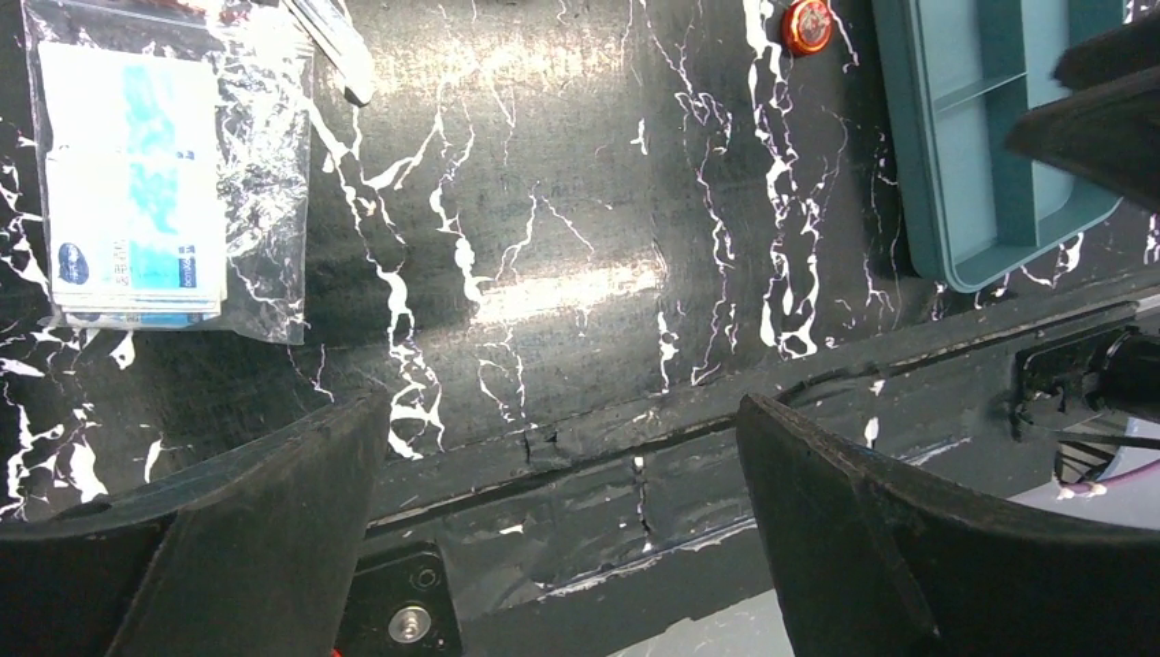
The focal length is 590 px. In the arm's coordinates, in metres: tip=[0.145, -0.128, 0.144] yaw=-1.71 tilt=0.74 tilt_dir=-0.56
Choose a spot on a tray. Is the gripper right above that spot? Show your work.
Tray: at (992, 205)
Spot straight below the gripper: (462, 314)
Error right in the picture ~ 0.336 m
Error up in the picture ~ 0.050 m
Picture right, in the arm's axes = (cos(yaw), sin(yaw)) = (cos(-1.71), sin(-1.71)) = (-0.139, -0.990)
Picture up, in the arm's axes = (-sin(yaw), cos(yaw)) = (0.990, -0.139)
Move = error right * picture right + error up * picture up = 0.336 * (-0.139, -0.990) + 0.050 * (0.990, -0.139) = (0.003, -0.340) m
New position = tip + move = (0.145, -0.128) + (0.003, -0.340) = (0.148, -0.468) m
Length of the move = sqrt(0.003**2 + (-0.340)**2) = 0.340 m
Lined up (within 0.02 m)? 0.340 >= 0.02, so no
